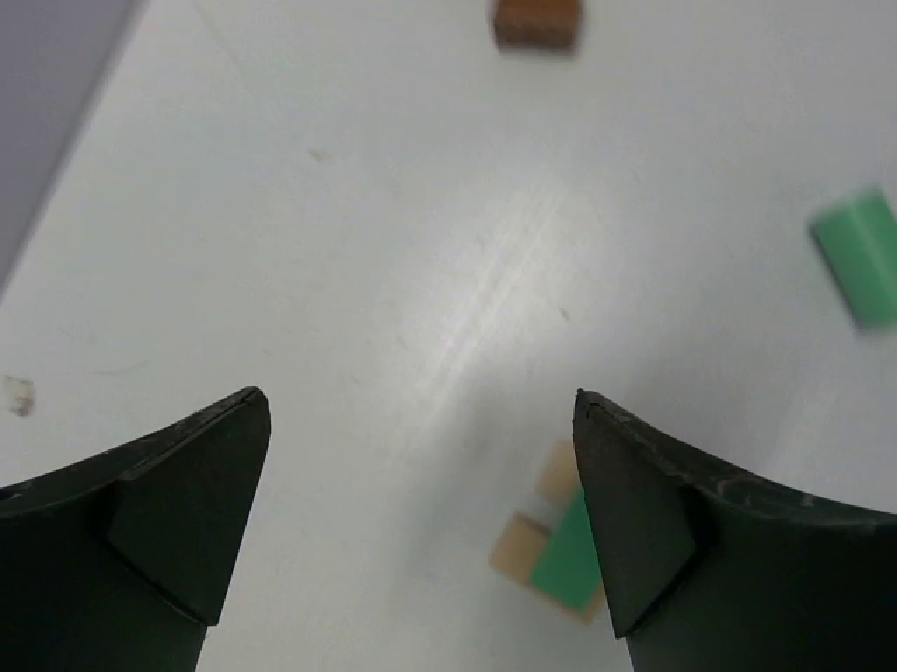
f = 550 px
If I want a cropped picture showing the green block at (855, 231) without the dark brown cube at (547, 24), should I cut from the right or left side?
left
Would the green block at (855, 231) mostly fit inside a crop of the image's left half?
no
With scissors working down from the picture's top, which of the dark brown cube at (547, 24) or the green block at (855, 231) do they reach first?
the dark brown cube
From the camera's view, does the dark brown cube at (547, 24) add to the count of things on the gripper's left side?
no
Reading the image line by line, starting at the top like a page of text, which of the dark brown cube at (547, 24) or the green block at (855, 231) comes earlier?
the dark brown cube
